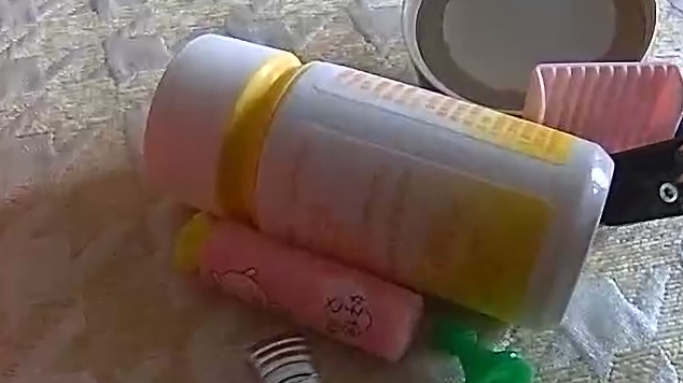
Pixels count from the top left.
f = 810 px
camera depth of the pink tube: 7in.
